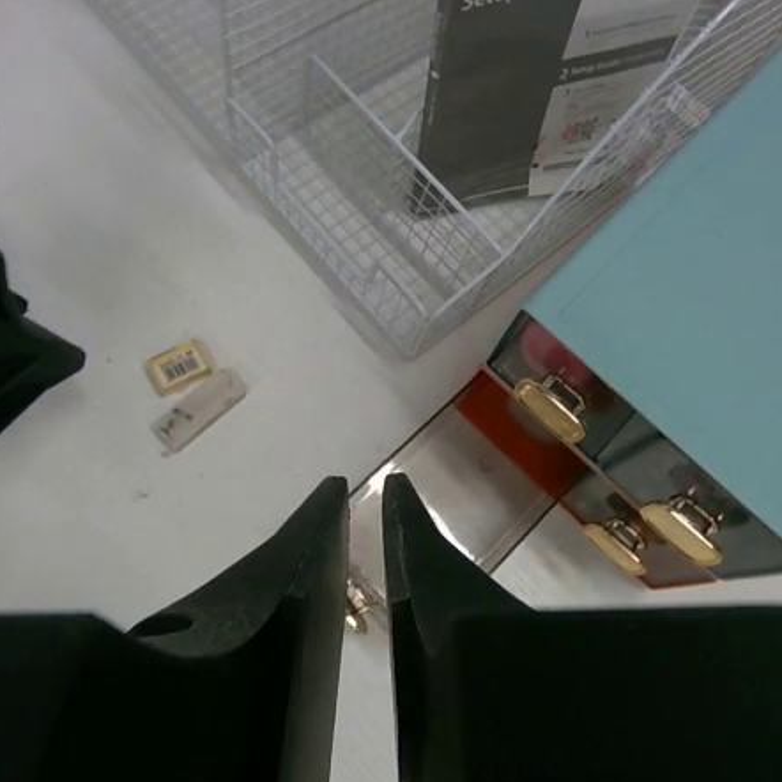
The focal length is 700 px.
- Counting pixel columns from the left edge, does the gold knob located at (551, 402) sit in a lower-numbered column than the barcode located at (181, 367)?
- no
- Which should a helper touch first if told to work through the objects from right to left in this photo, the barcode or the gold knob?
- the gold knob
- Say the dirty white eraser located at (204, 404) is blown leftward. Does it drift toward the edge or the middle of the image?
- the edge
